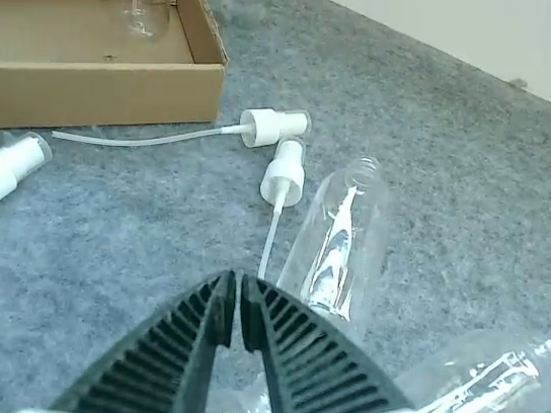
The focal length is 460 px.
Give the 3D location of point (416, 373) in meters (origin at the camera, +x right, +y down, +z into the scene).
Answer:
(0.064, 0.075, 0.209)

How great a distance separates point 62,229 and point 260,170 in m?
0.11

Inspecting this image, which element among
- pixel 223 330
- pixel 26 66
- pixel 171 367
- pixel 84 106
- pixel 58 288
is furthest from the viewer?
pixel 84 106

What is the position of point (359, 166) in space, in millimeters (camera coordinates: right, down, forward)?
(52, -25, 281)

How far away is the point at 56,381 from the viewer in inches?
6.87

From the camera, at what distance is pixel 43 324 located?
18.6 centimetres

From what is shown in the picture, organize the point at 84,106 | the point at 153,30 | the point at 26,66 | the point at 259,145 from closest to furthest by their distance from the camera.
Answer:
the point at 26,66, the point at 84,106, the point at 259,145, the point at 153,30

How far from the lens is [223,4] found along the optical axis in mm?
384

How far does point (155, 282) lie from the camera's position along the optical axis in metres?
0.21

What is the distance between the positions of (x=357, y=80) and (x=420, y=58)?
0.08 m

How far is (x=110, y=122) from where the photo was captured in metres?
0.26

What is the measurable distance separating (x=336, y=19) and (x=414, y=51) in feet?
0.25

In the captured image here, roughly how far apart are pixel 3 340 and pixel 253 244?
11.5 cm

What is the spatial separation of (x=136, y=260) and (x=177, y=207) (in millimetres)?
38

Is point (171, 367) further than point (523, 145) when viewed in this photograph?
No

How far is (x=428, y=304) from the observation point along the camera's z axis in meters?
0.23

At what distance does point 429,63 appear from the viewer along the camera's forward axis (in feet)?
1.29

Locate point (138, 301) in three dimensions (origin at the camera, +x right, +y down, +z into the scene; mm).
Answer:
(-60, 42, 202)

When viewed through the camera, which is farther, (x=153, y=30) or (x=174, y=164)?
(x=153, y=30)

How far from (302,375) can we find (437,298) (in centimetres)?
16.8

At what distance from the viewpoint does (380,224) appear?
26.1 centimetres

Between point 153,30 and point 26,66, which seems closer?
point 26,66

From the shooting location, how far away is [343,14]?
41.9 centimetres
